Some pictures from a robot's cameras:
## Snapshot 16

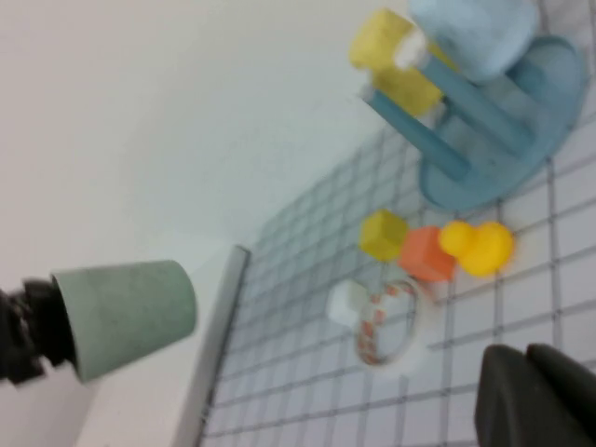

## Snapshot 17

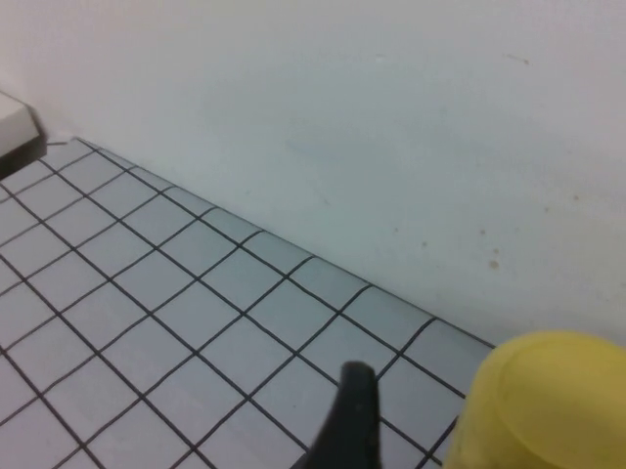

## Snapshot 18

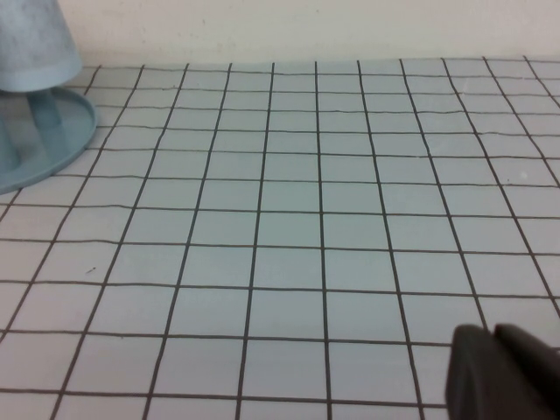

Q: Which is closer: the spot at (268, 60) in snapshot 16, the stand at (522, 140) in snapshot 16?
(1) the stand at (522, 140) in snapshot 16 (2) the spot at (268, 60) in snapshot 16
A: (1) the stand at (522, 140) in snapshot 16
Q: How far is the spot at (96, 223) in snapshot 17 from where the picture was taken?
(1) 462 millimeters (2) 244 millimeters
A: (1) 462 millimeters
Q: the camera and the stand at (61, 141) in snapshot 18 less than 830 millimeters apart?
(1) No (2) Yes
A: (2) Yes
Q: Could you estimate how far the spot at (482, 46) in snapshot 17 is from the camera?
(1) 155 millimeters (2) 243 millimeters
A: (2) 243 millimeters
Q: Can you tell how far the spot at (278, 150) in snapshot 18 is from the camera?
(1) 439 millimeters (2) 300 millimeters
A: (1) 439 millimeters
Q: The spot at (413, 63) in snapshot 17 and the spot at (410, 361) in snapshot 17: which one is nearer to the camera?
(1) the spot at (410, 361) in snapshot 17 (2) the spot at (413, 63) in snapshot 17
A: (2) the spot at (413, 63) in snapshot 17
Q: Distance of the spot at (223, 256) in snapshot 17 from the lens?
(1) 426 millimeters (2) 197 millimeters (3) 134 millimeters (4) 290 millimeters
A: (1) 426 millimeters
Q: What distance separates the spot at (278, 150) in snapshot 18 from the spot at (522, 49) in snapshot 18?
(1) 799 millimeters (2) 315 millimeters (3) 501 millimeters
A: (2) 315 millimeters
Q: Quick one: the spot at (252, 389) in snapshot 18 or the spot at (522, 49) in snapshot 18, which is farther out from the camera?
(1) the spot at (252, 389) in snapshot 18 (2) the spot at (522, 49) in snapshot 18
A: (2) the spot at (522, 49) in snapshot 18
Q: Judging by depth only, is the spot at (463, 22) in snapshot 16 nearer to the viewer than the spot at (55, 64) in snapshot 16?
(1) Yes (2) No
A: (1) Yes
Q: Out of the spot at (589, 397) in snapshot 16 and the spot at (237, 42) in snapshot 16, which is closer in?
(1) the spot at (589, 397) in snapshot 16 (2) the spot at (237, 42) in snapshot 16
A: (1) the spot at (589, 397) in snapshot 16
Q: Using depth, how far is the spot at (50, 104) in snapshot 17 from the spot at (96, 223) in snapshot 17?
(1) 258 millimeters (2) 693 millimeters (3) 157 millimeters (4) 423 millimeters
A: (3) 157 millimeters
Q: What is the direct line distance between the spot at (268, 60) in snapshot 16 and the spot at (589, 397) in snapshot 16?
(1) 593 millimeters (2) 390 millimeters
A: (1) 593 millimeters
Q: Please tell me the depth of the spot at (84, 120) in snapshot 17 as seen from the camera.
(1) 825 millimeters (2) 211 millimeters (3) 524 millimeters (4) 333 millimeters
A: (3) 524 millimeters
